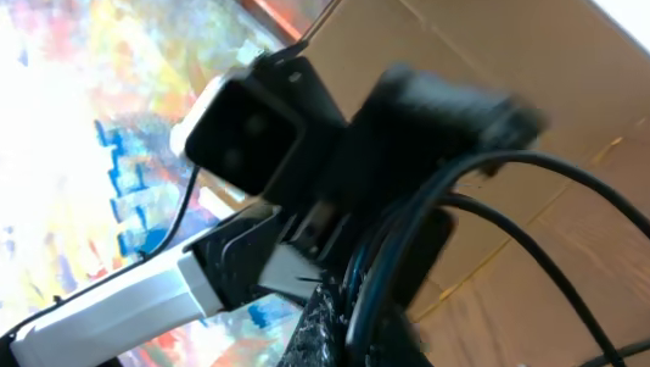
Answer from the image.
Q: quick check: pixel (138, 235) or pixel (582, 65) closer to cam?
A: pixel (582, 65)
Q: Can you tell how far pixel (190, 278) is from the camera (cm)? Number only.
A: 27.9
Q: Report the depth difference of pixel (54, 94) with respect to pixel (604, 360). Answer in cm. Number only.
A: 52.9
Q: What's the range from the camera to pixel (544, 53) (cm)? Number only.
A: 72.7
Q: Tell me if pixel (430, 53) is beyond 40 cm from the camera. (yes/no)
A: yes
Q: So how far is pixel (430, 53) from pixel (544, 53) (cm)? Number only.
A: 21.4
